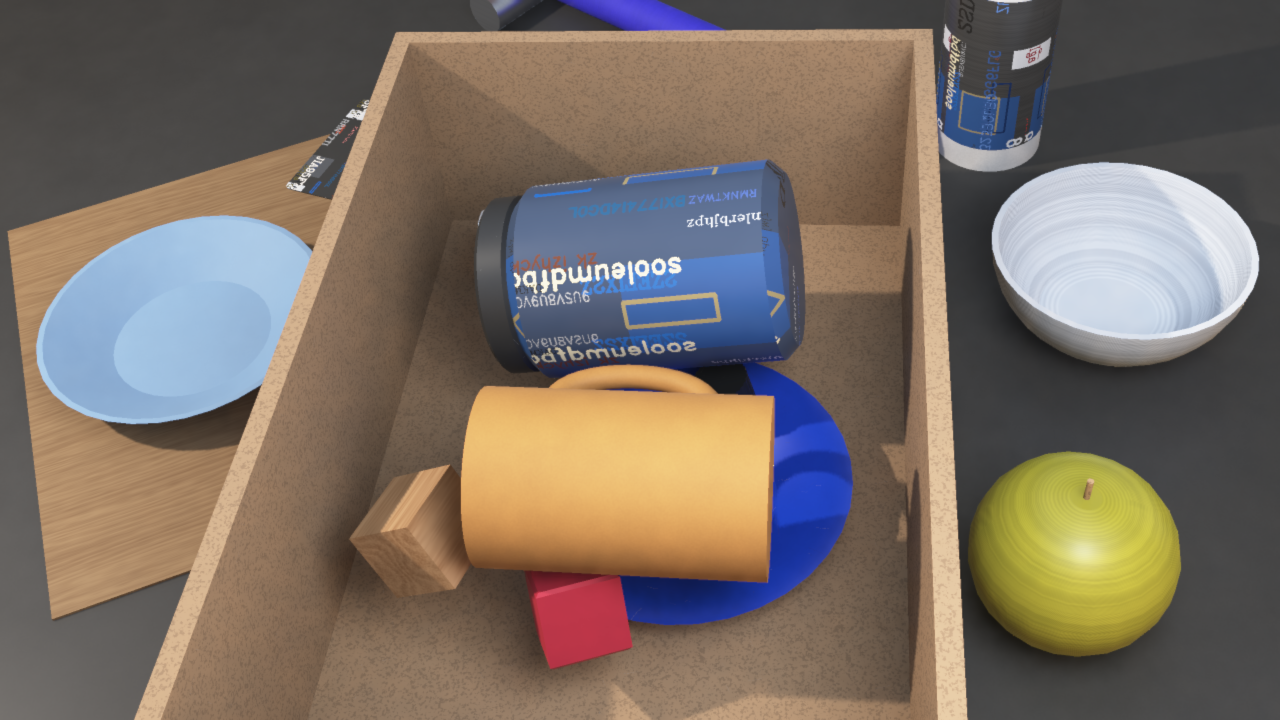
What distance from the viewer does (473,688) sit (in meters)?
0.572

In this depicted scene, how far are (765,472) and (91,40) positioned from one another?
2.123 ft

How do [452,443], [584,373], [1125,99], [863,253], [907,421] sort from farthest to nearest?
[1125,99]
[863,253]
[452,443]
[907,421]
[584,373]

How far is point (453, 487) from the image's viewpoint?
546 millimetres

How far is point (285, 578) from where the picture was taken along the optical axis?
542 mm

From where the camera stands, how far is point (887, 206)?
725 millimetres

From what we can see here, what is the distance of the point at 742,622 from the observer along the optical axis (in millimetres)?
582

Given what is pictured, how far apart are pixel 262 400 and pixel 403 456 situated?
0.135 meters

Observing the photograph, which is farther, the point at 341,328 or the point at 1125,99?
the point at 1125,99

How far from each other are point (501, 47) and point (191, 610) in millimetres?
326

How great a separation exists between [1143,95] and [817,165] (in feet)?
0.727

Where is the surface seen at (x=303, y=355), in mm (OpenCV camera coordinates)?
(-134, -2, 554)

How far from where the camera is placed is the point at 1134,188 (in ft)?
2.267

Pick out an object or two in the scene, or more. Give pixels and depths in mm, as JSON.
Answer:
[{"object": "cube", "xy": [578, 615], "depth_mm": 531}, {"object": "block", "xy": [416, 533], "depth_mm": 525}]

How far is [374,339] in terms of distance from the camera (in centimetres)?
64.0

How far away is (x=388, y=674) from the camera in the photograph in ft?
1.902

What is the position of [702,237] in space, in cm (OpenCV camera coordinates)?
(2.6, -5.1, 57.4)

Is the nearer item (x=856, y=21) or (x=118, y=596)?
(x=118, y=596)
